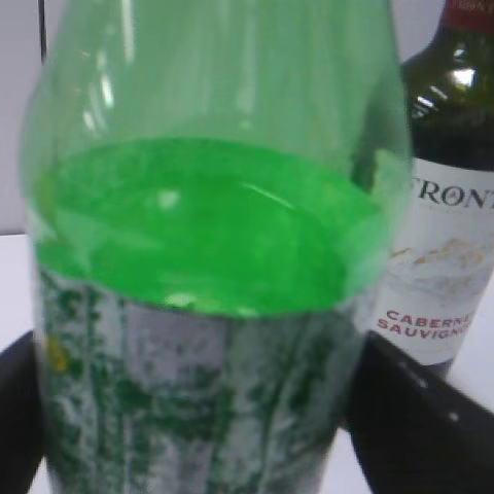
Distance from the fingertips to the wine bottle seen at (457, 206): 11.4 cm.
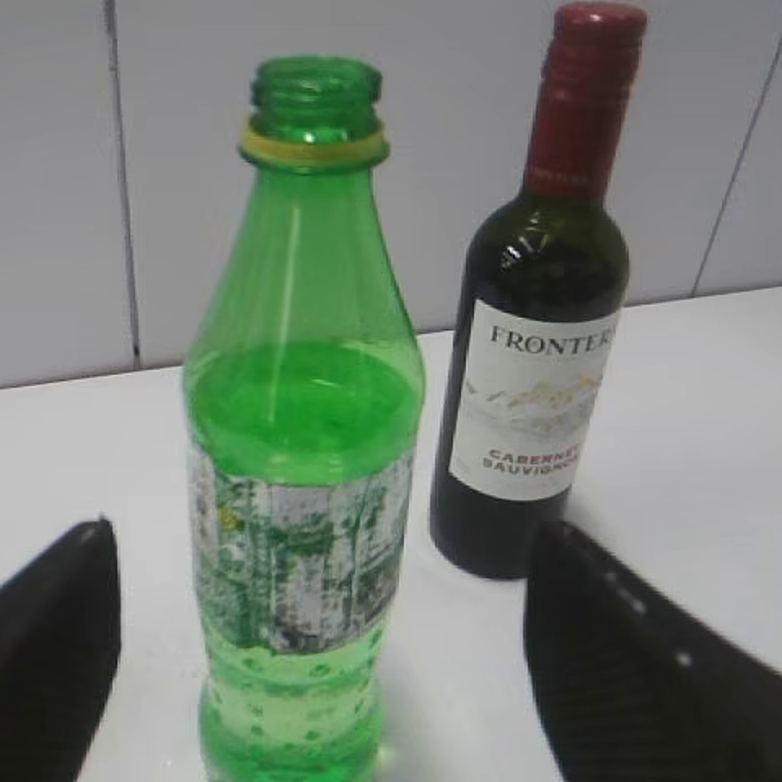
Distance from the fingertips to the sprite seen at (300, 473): 6.7 cm.
